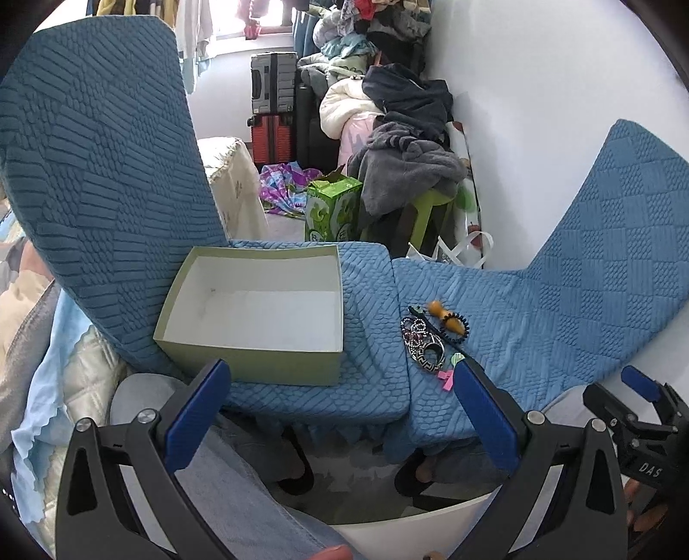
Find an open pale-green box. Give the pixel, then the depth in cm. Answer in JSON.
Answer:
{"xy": [254, 309], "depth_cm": 43.5}

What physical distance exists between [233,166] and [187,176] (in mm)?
342

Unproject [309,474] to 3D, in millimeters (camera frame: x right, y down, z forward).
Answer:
(-82, 491, 554)

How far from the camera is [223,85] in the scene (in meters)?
1.508

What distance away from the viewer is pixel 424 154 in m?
0.707

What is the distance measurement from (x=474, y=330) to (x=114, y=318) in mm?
552

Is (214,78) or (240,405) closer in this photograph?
(240,405)

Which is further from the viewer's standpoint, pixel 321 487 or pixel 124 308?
pixel 321 487

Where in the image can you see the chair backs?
(99, 172)

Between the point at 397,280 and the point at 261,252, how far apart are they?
25.9 cm

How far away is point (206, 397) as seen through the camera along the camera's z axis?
0.086m

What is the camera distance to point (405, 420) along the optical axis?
35.3 cm

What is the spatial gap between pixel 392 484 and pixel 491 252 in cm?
80.5

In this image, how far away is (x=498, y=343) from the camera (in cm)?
42.8

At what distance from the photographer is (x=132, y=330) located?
9.55 inches

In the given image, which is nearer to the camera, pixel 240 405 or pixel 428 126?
pixel 240 405

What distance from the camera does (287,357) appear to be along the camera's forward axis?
283 mm

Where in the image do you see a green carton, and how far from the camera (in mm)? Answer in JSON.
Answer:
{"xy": [331, 211], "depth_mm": 866}

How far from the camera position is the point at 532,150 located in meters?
0.553

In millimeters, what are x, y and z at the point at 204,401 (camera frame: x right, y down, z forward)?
(-52, 45, 84)
